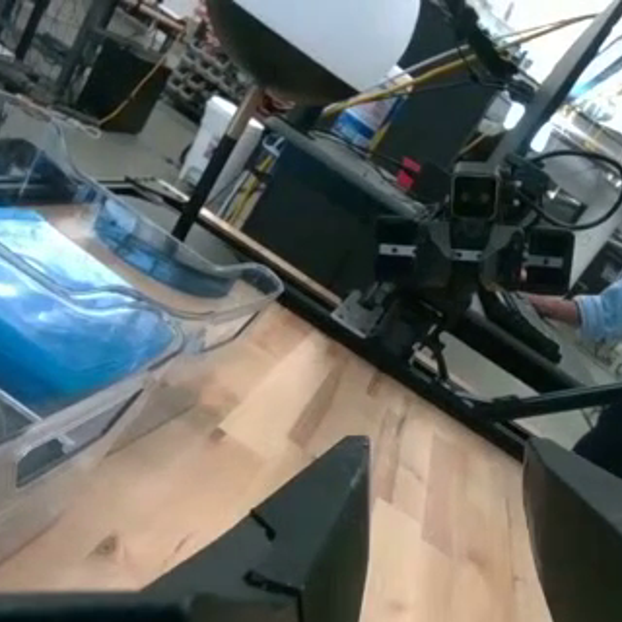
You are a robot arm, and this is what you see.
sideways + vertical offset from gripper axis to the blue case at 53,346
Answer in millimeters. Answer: left: 191 mm, down: 53 mm
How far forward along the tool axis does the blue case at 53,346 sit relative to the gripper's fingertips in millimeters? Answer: 215 mm
